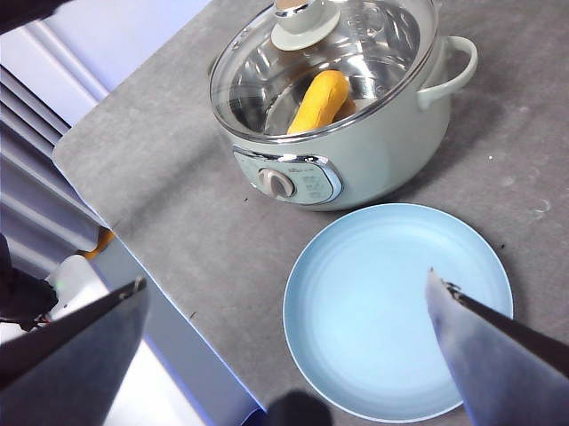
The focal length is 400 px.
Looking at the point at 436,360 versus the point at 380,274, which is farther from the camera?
the point at 380,274

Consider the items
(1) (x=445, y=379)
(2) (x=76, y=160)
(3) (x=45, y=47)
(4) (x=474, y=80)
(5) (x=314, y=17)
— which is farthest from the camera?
(3) (x=45, y=47)

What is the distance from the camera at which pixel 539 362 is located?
84 mm

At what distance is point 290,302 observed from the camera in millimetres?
397

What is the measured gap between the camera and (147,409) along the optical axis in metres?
0.421

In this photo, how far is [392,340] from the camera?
0.356 meters

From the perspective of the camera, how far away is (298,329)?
1.257 feet

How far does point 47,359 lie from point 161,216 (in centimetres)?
50.0

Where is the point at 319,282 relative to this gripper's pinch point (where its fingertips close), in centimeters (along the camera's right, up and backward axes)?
(2.9, -4.7, -27.7)

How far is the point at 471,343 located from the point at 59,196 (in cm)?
167.9

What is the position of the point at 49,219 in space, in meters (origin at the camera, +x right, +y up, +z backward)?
(-0.870, -0.029, -1.447)

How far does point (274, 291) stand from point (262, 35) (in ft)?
0.977

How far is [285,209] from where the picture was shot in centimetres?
49.0

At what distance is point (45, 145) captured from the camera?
4.637 feet

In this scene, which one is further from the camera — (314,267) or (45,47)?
(45,47)

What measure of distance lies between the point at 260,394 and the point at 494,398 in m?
0.319

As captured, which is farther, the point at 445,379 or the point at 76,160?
the point at 76,160

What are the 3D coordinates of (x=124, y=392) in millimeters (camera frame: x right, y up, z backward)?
(-183, -199, -441)

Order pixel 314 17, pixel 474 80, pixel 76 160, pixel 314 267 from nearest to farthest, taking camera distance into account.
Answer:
1. pixel 314 17
2. pixel 314 267
3. pixel 474 80
4. pixel 76 160

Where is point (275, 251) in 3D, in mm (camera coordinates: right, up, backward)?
(-19, -46, -462)

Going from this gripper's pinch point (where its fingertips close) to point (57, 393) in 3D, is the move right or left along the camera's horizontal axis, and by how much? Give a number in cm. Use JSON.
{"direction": "left", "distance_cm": 4.9}

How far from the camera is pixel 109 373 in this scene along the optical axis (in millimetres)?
105

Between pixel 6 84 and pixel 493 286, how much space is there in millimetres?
1484

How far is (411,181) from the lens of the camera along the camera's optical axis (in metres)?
0.447

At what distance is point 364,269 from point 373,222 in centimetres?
5.1

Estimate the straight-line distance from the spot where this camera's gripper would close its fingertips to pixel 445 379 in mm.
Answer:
253

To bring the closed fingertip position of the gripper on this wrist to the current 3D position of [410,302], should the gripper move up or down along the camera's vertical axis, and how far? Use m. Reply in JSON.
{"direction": "down", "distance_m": 0.057}
